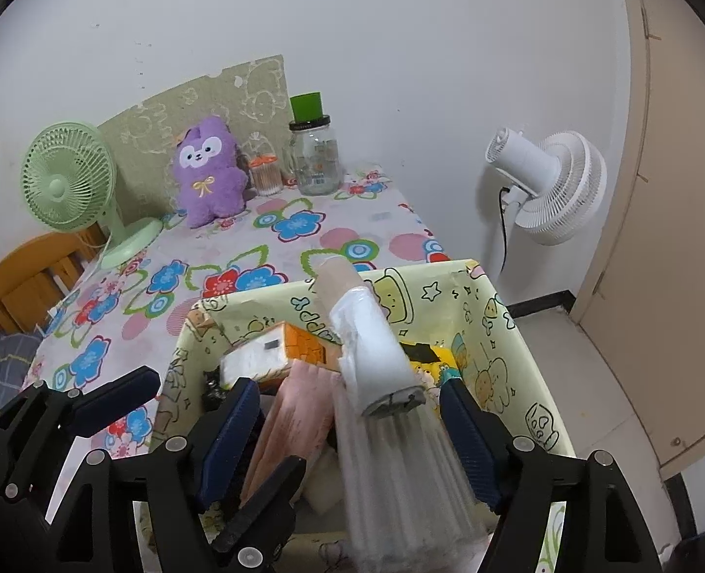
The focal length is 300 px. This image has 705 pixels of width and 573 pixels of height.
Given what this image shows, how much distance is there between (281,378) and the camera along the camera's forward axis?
0.15 m

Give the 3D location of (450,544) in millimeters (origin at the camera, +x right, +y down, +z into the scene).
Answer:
(33, 85, 69)

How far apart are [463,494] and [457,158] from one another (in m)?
0.73

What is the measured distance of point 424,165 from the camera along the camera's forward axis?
667mm

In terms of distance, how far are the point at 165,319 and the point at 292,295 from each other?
0.807 ft

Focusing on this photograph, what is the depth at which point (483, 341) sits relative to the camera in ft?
0.54

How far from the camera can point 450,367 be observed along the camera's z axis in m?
0.20

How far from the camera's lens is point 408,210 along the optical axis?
44.9 cm

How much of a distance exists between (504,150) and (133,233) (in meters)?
0.78

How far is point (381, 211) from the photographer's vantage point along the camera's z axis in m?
0.46

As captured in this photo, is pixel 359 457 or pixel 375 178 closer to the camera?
pixel 359 457

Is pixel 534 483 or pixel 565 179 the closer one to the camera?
pixel 534 483

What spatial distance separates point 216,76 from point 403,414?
0.66 meters

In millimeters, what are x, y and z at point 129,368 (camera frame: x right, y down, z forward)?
(-259, 91, 271)

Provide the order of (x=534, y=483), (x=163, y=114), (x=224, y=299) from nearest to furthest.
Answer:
(x=534, y=483), (x=224, y=299), (x=163, y=114)

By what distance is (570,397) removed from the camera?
2.799 feet

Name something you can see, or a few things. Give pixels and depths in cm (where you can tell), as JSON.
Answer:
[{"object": "desk", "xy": [302, 224], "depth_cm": 45.3}, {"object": "green fan", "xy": [69, 185]}, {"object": "pink folded pack", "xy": [293, 410], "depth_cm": 14.0}, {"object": "yellow basket", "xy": [512, 346], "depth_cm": 13.6}, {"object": "purple plush toy", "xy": [209, 174], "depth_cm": 48.0}]

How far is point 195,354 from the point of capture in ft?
0.55
